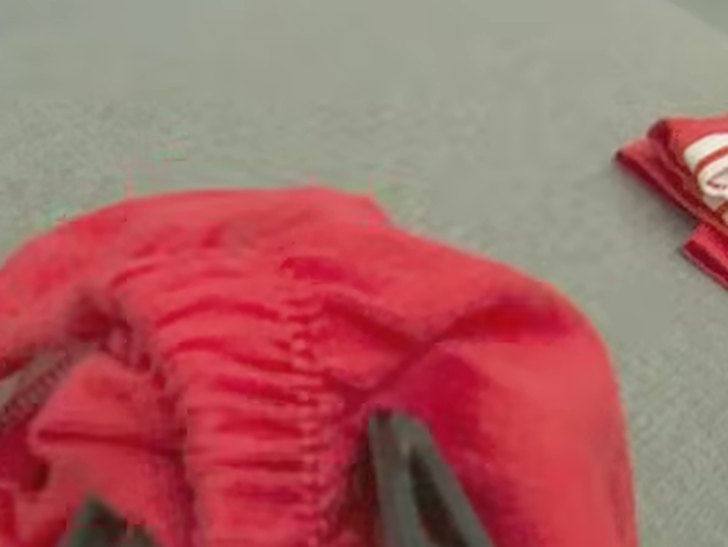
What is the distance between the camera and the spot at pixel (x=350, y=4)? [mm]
435 mm.
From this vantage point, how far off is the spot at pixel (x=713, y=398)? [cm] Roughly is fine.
30 cm.
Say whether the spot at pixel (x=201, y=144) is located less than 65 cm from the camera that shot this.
Yep.
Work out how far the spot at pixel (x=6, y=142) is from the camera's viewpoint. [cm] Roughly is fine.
29 cm.
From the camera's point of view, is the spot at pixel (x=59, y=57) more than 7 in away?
Yep.
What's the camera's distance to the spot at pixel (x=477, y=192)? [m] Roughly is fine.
0.34 m.
